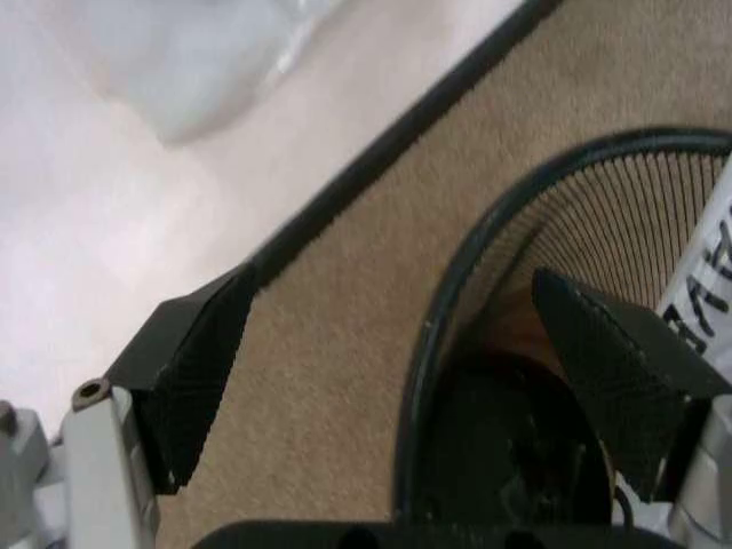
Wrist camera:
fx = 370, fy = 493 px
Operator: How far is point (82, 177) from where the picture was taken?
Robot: 218 millimetres.
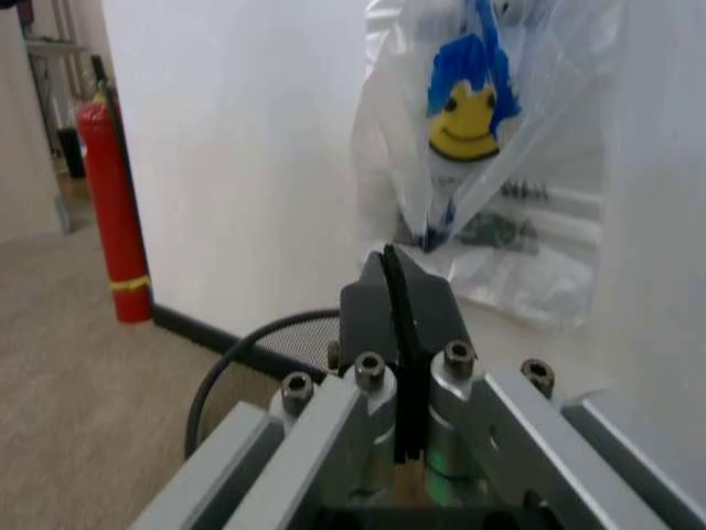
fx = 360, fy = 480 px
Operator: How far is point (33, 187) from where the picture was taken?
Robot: 1614 millimetres.
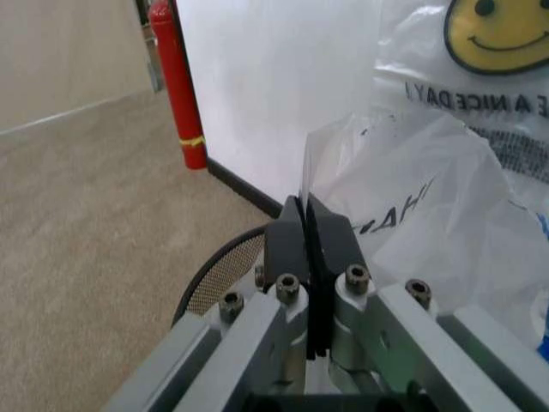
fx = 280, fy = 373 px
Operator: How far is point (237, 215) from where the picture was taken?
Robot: 850 millimetres.
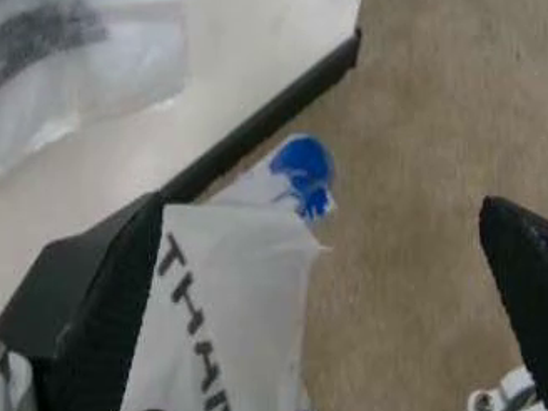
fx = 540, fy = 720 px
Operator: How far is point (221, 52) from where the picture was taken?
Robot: 626 millimetres.
